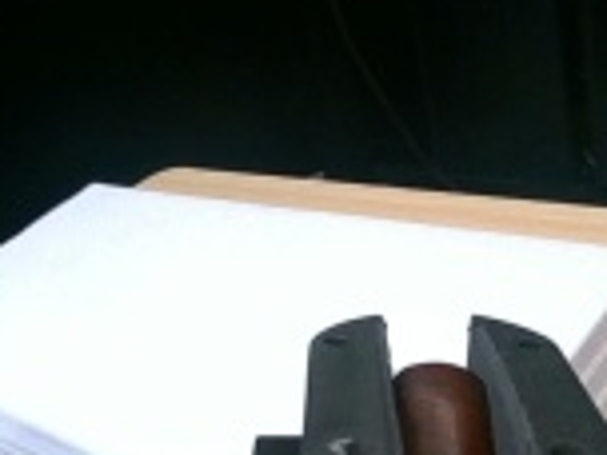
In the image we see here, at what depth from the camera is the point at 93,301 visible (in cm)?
59.1

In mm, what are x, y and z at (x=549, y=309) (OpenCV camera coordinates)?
(128, 43, 444)

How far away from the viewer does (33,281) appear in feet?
2.108

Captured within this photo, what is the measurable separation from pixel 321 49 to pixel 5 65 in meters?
0.649

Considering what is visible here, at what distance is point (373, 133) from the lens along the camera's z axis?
1852 mm

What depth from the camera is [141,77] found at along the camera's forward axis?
4.919 feet

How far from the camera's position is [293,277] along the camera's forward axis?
21.43 inches

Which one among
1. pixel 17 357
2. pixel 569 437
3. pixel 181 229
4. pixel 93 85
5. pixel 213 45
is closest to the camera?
pixel 569 437

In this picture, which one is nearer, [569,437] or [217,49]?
[569,437]

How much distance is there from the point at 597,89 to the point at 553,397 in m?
1.701

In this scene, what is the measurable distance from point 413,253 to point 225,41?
1.177 m

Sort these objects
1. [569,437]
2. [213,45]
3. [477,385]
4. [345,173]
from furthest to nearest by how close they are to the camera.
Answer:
[345,173], [213,45], [477,385], [569,437]

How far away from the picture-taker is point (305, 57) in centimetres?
176.0

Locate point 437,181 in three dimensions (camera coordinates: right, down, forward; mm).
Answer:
(285, -94, 1852)

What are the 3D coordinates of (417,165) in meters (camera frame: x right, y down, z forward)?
(0.242, -0.127, 1.851)

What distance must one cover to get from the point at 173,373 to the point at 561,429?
42.4cm

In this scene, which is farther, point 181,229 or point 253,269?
point 181,229

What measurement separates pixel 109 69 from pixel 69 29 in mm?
91

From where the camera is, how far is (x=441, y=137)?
1.813 metres

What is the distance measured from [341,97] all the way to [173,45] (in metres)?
0.382

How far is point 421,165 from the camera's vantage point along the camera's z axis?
184.6 centimetres

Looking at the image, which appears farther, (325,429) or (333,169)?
(333,169)

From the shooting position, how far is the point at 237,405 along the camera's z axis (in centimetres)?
44.1
